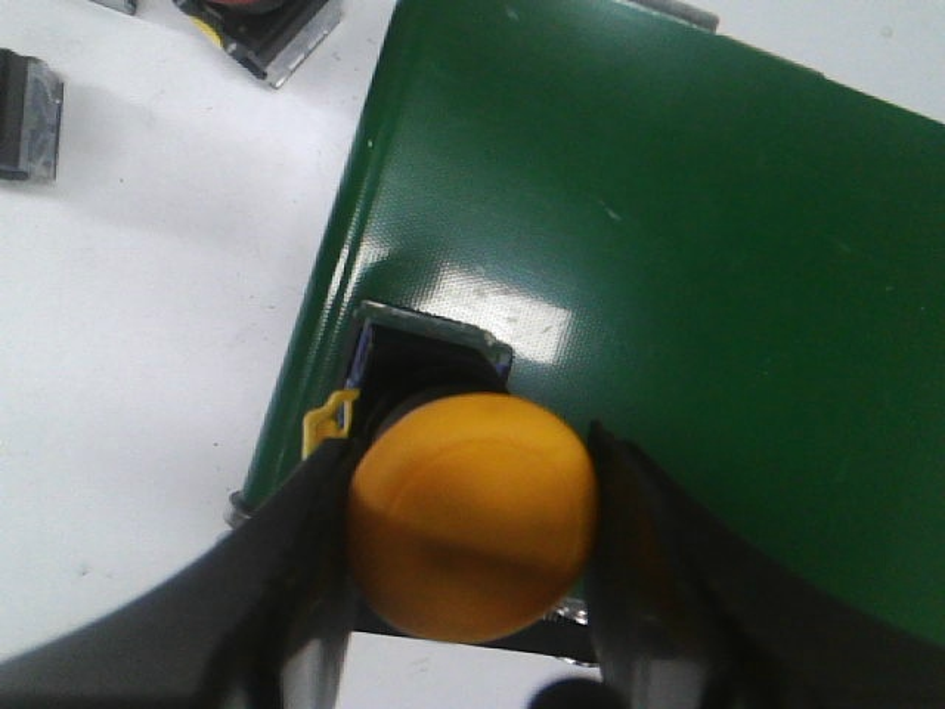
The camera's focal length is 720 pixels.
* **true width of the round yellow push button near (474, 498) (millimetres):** 37
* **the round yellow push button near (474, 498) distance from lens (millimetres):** 104
